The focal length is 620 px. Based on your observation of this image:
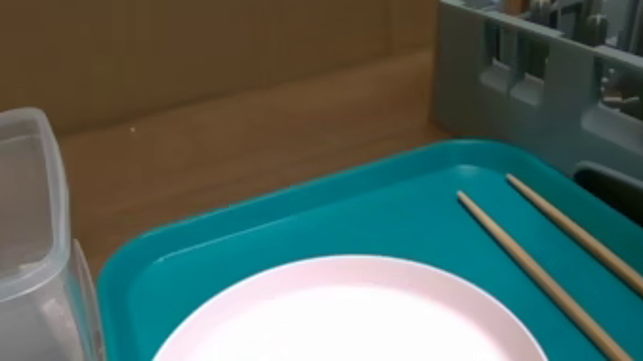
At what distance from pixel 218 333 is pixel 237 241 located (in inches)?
3.82

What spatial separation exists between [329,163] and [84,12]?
0.258 metres

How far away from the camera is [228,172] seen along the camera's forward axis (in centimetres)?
49.5

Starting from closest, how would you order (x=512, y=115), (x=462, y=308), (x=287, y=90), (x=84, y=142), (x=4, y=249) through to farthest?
(x=462, y=308), (x=4, y=249), (x=512, y=115), (x=84, y=142), (x=287, y=90)

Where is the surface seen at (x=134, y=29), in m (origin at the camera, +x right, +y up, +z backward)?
(-0.171, 0.137, -0.565)

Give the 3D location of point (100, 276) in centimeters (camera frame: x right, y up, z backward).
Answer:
(-13.4, -5.8, -36.5)

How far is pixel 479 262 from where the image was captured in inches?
14.45

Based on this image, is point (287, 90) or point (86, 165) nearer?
point (86, 165)

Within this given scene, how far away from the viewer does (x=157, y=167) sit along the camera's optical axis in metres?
0.513

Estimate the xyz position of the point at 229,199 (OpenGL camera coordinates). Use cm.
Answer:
(-6.9, -1.5, -46.1)

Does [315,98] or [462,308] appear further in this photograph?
[315,98]

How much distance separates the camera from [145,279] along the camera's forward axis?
379 millimetres

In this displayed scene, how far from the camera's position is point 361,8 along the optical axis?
63.6cm

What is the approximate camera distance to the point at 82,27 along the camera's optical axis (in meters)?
0.548

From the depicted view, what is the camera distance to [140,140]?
55.9 cm

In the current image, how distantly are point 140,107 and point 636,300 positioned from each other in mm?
456

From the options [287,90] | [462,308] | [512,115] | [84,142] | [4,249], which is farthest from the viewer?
[287,90]

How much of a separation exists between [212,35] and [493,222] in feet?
1.099

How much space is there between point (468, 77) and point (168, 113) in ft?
0.940

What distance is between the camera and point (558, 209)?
398mm

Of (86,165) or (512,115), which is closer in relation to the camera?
(512,115)

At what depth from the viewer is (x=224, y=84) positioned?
620mm

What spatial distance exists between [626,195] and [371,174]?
16.2cm
